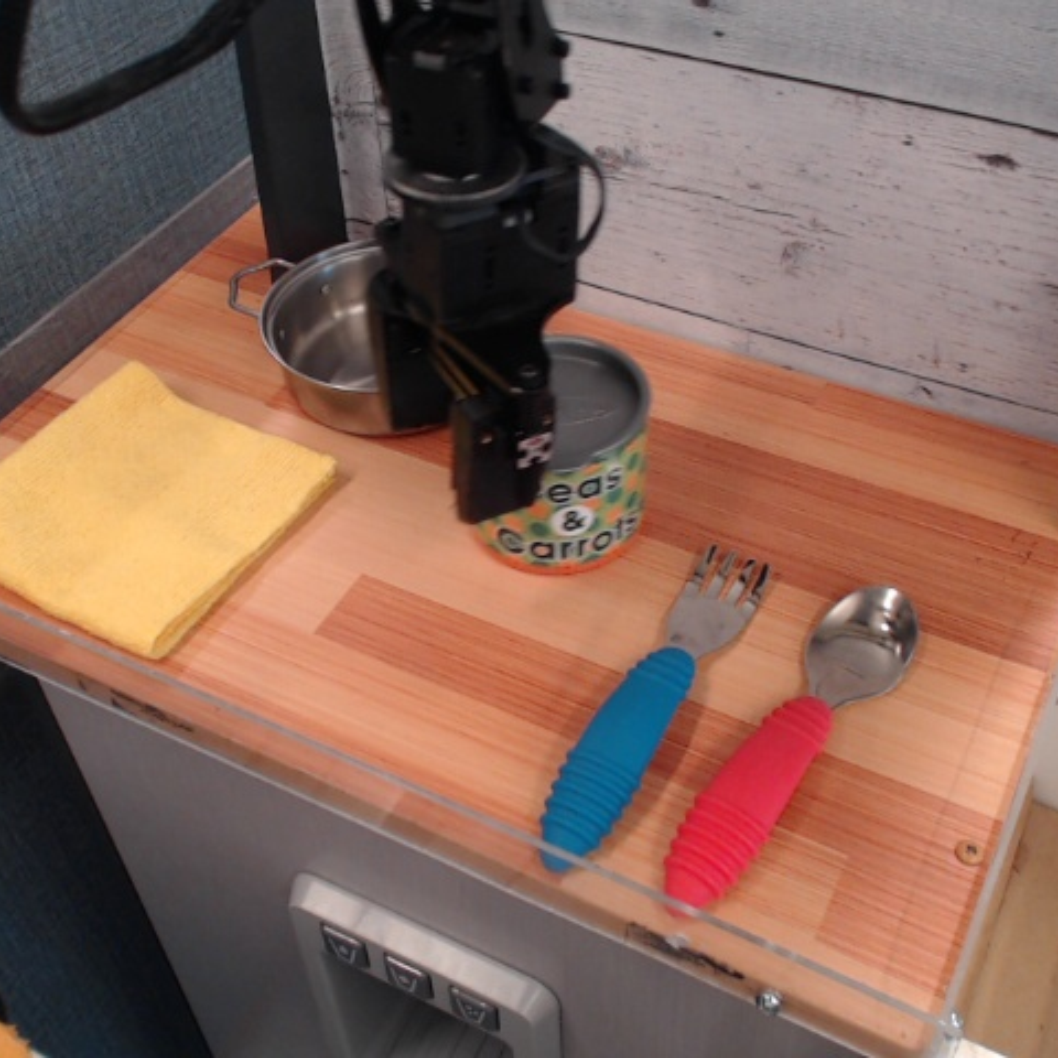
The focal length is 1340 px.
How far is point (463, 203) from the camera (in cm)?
36.3
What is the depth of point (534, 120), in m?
0.366
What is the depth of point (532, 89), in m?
0.358
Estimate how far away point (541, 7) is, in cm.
34.8
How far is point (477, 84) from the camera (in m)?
0.346
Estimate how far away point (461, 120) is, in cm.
35.4
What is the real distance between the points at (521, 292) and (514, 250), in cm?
1.5
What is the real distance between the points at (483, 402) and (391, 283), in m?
0.071
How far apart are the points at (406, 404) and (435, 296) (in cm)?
7.3
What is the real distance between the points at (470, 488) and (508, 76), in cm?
12.2
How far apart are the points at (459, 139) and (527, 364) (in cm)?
6.4
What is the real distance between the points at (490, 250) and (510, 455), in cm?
6.0
